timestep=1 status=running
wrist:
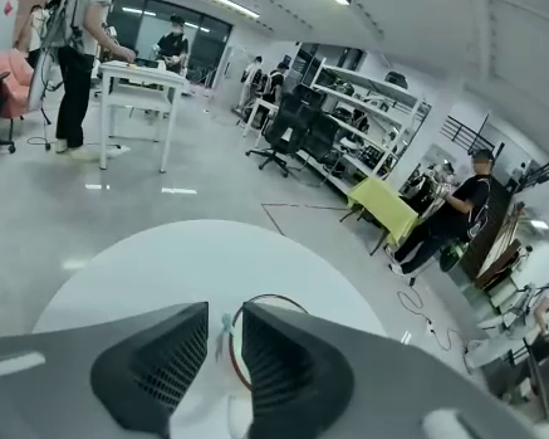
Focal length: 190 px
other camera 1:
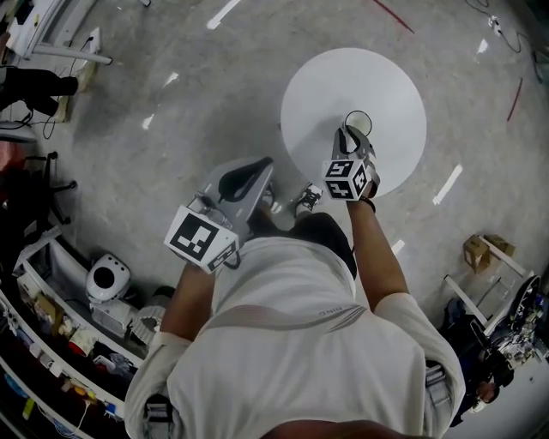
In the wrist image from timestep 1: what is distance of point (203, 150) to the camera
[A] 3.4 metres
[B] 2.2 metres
B
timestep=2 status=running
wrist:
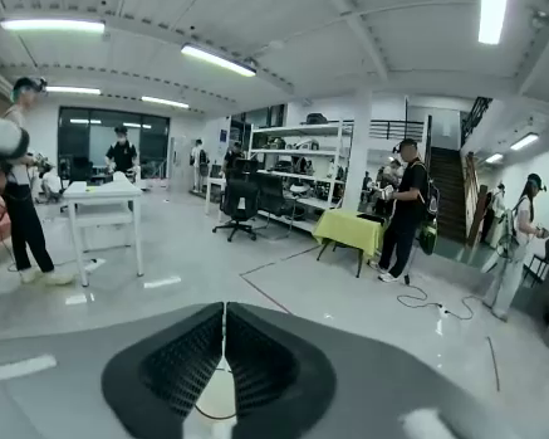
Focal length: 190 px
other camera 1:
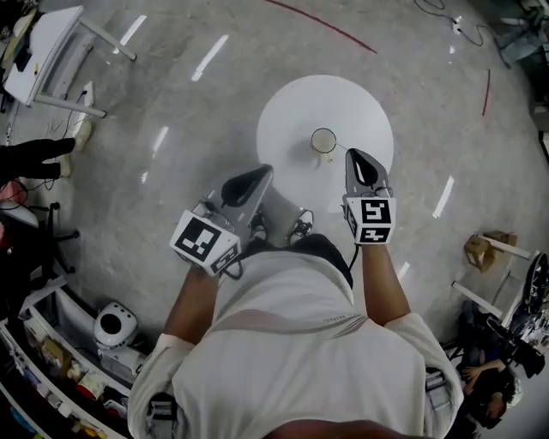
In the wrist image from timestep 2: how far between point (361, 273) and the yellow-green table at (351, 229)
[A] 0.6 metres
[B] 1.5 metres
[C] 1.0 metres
A
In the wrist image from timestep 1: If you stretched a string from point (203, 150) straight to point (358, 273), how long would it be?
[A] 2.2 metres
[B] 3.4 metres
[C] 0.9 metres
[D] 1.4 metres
A
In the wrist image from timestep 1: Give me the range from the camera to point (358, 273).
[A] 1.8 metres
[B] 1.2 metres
A
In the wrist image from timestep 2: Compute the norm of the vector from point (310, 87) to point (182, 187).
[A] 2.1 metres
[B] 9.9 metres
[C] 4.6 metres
C
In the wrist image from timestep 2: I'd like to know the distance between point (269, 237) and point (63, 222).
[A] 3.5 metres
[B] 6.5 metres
A
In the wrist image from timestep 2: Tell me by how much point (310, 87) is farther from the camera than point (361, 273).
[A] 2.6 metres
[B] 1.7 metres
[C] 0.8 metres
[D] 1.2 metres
D
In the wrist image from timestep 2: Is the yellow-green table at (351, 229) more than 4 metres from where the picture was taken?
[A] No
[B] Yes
A
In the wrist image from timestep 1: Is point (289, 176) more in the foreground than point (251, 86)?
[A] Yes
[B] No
A
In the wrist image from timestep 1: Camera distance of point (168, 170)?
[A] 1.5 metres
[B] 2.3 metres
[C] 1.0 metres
A
